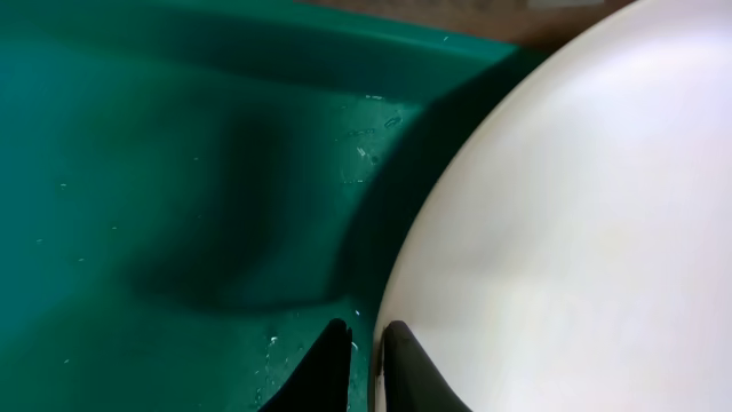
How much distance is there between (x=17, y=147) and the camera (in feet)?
0.303

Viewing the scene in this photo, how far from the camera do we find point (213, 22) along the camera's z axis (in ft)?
0.280

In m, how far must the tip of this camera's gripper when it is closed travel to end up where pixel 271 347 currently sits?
0.031

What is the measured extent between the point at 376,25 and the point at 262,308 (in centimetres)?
8.2

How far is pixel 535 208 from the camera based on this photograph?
0.117m

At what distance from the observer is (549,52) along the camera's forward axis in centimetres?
11.2

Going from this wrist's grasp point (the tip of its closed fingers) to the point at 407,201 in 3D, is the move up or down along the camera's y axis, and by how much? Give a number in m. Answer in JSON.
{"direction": "up", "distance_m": 0.035}

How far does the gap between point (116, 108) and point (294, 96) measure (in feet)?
0.148

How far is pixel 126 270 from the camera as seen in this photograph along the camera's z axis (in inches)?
3.91

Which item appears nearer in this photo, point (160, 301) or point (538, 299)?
point (160, 301)

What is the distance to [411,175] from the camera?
10.9cm

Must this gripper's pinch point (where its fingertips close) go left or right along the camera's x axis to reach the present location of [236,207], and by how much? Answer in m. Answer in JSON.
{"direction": "left", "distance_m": 0.035}

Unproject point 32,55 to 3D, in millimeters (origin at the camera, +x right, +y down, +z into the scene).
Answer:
(-81, -37, 89)

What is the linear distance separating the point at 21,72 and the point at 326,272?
9.1cm

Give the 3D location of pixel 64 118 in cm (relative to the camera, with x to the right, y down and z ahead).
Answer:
(-7.6, -2.3, 9.2)

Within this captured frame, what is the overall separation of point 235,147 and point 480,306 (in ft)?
0.286

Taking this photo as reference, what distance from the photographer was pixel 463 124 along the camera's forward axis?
0.110 meters

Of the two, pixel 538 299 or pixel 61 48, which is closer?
pixel 61 48

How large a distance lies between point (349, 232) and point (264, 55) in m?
0.052

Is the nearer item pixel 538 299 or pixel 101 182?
pixel 101 182

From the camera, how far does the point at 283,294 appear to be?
0.107 meters

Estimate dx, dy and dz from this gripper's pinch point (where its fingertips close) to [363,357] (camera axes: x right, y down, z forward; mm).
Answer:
(-1, 12, 18)

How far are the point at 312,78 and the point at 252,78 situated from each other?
0.63 inches

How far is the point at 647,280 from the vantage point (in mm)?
133

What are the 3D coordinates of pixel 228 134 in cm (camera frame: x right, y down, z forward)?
(-3.7, -2.0, 9.9)
